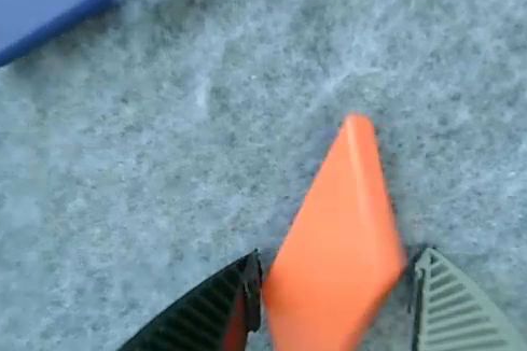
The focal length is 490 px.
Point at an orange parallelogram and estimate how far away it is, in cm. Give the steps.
Position in the image: (342, 260)
Edge pixels: (282, 243), (385, 296)
Size in pixels = √((385 − 282)² + (296 − 243)²) = 116 px
Actual size ≈ 2.7 cm
Depth = focal length × actual size ÷ size in pixels = 490 × 2.7 ÷ 116 = 11.4 cm
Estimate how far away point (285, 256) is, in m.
0.115
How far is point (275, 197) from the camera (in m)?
0.114
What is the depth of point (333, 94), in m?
0.104
